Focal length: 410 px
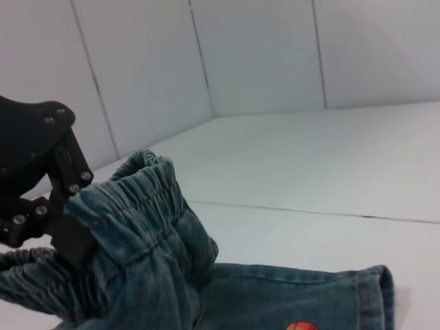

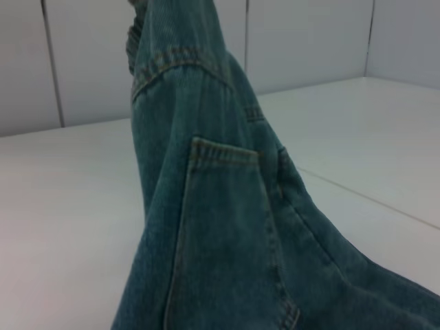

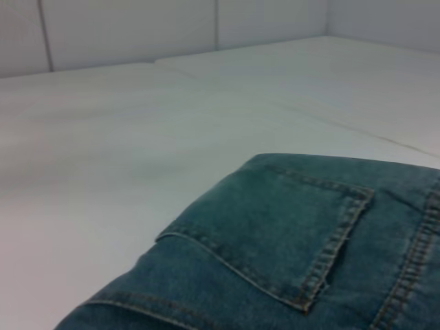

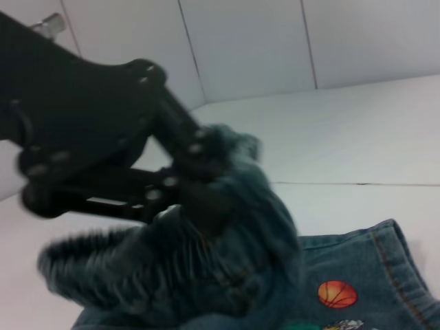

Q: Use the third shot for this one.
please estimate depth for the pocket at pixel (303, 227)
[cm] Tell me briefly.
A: About 27.4 cm.
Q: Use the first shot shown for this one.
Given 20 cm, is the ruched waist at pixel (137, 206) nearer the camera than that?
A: No
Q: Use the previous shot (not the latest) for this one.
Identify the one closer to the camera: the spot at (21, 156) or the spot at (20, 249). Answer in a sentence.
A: It's the spot at (20, 249).
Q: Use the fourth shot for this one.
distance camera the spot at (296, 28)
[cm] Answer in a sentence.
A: It's roughly 107.6 cm from the lens.
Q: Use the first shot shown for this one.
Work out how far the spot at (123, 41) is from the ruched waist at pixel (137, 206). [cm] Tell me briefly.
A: Straight line: 86.2 cm.
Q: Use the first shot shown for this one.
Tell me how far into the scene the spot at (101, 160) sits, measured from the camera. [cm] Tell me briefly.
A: 104.7 cm from the camera.
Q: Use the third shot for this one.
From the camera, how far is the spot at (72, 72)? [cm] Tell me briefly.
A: Roughly 78.0 cm from the viewpoint.
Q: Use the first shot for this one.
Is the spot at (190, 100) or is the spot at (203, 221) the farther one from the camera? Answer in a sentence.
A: The spot at (190, 100) is further away.
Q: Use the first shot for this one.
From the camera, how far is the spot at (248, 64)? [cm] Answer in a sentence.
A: It's roughly 118.3 cm from the lens.
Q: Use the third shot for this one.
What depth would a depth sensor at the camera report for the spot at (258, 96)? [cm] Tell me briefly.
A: 65.9 cm, roughly.
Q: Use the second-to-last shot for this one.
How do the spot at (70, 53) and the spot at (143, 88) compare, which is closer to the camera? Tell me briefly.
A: Closer: the spot at (143, 88)
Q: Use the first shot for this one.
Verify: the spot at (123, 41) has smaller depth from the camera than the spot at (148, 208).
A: No
